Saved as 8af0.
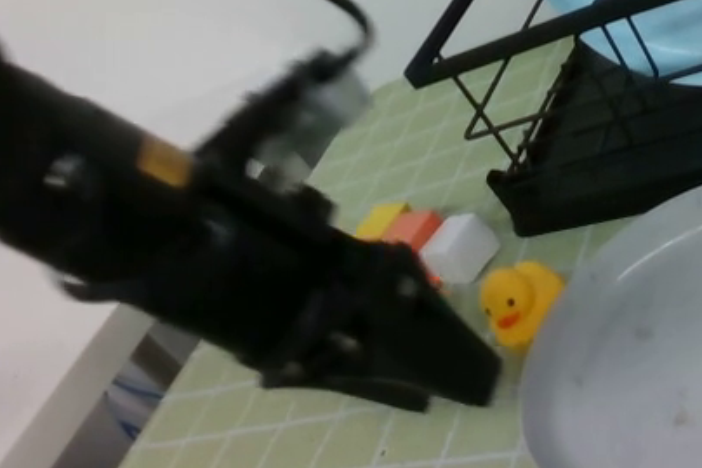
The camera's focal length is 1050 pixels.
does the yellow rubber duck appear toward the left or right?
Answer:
right
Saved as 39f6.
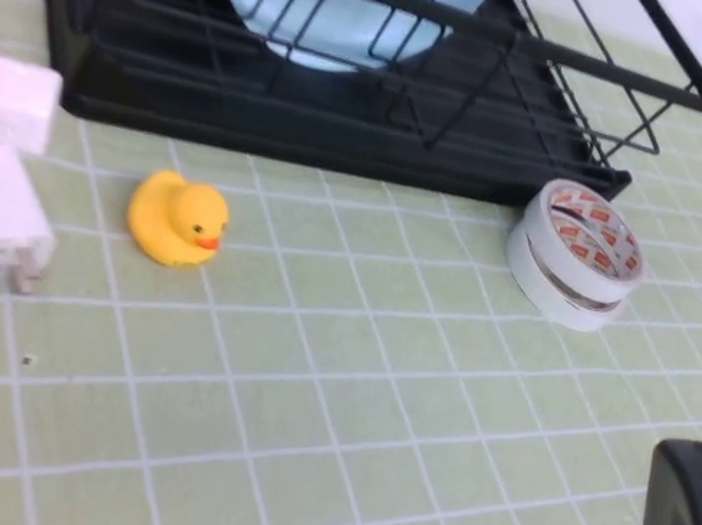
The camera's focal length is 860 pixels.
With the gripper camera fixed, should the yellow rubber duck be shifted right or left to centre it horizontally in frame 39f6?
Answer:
right
